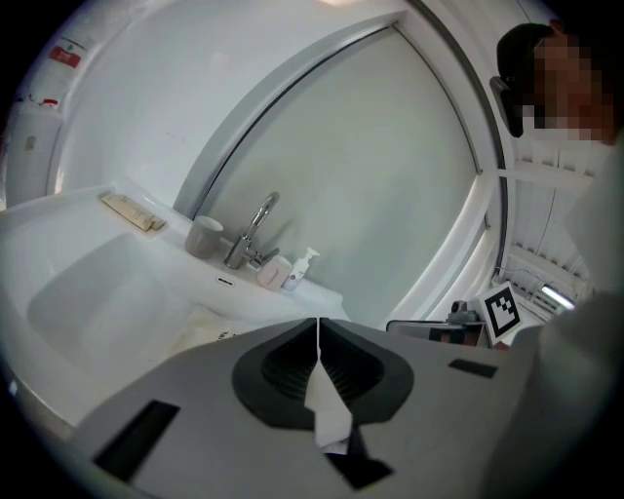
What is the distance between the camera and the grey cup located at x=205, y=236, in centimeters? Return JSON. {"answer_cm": 31.8}
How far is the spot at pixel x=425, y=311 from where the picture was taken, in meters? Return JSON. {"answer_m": 1.073}
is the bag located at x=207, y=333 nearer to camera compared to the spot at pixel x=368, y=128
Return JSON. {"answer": true}
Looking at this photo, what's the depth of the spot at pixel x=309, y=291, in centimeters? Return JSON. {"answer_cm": 60.0}
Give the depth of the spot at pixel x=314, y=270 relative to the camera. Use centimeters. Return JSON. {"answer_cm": 73.8}
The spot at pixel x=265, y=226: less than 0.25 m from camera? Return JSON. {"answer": false}
